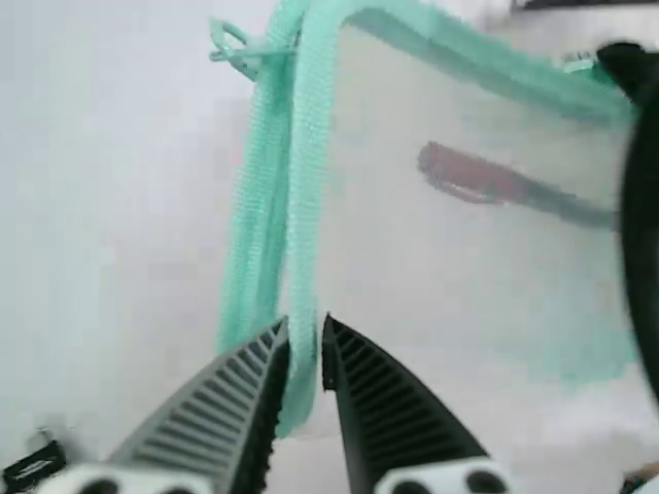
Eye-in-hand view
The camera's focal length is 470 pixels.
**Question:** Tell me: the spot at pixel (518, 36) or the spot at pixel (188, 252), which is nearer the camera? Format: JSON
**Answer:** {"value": "spot at pixel (518, 36)"}

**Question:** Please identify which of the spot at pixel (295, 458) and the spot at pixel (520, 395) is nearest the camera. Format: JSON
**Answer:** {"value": "spot at pixel (520, 395)"}

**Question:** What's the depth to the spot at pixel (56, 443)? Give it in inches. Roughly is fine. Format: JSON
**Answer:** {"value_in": 12}

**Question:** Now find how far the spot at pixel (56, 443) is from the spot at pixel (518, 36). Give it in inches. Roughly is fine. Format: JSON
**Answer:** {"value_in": 15}

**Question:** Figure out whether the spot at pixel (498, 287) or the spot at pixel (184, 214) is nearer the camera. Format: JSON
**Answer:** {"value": "spot at pixel (498, 287)"}

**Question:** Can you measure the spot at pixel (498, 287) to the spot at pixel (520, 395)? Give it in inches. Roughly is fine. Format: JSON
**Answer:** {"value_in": 3}

